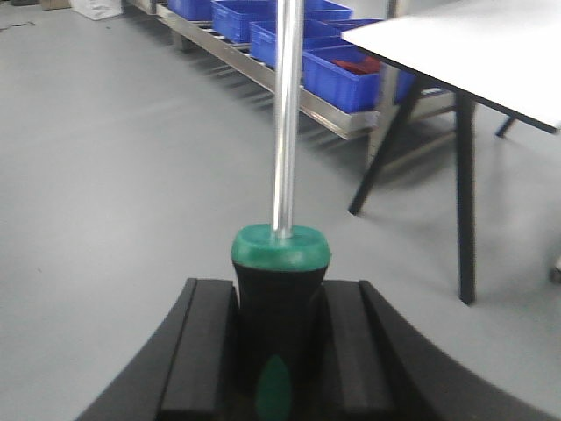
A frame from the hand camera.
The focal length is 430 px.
Operator: From the camera, how far is the spot at pixel (465, 136)? Use a full sentence.
Robot: Seen from the camera, the spot at pixel (465, 136) lies at a depth of 1.21 meters.
Operator: How far does the spot at pixel (500, 272) lie from the point of view of this shot? Use a full sentence.
Robot: Relative to the camera, the spot at pixel (500, 272) sits at a depth of 1.54 meters.
Operator: Depth ordering question: the spot at pixel (213, 175) in front of the spot at pixel (214, 89) relative to the camera? True or false?
Robot: True.
Operator: How far off is the spot at pixel (300, 135) from whoever took this picture? Use a full sentence.
Robot: Looking through the camera, the spot at pixel (300, 135) is about 2.28 meters away.
Operator: depth of the spot at pixel (95, 189)
Use a full sentence.
Robot: The z-distance from the camera to the spot at pixel (95, 189) is 1.93 meters.
Operator: Give me the depth of the spot at pixel (208, 247). Use a full sentence.
Robot: The distance from the camera to the spot at pixel (208, 247) is 1.65 meters.
